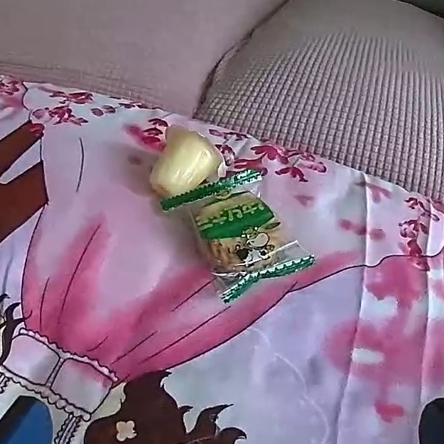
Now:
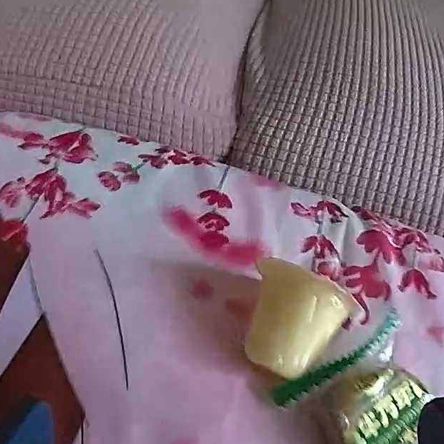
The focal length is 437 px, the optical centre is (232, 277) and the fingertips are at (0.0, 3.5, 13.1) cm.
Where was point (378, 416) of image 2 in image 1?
[226, 214]
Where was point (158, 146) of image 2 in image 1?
[132, 100]
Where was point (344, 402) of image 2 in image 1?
[203, 205]
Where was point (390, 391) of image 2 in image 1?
[238, 201]
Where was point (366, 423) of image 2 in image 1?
[216, 216]
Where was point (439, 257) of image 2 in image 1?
[321, 165]
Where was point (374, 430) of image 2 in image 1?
[221, 221]
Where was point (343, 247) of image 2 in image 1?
[239, 151]
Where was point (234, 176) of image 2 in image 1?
[176, 116]
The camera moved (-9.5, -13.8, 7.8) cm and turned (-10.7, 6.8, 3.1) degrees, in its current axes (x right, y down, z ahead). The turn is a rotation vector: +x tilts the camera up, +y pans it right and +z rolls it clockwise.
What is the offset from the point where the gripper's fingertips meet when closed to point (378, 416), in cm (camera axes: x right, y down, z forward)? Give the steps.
Match in image 1: (226, 214)
Lens distortion: large, but it mostly cancels out here
Without the rotation = (226, 214) rotated by (10.7, -6.8, -3.1) degrees = (166, 128)
Disparity in y = 128 - 416 = -288 px
Pixels from centre = 128 - 277 = -149 px
Depth = (focal length · move down - pixels from centre · move ahead) / disparity = (437 · (-13.8) - (-149) · 7.8) / (-288) = (-6030.6 - (-1162.2)) / (-288) = -4868.4 / (-288) = 16.9 cm
Right of the camera ≈ 6.1 cm
Down from the camera ≈ 5.8 cm
From the fingertips = (right, down, depth) - fingertips = (6.1, 5.8, 16.9) - (0.0, 3.5, 13.1) = (6.1, 2.3, 3.8) cm
If I closed now, would that point be between the fingertips? no
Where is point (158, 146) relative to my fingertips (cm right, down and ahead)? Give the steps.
Match in image 1: (132, 100)
Lens distortion: too large to triangulate
Depth ≈ 22.6 cm
Right of the camera ≈ -4.0 cm
Down from the camera ≈ -7.1 cm
From the fingertips = (right, down, depth) - fingertips = (-4.0, -7.1, 22.6) - (0.0, 3.5, 13.1) = (-4.0, -10.6, 9.5) cm
If I closed now, would that point be between the fingertips? no
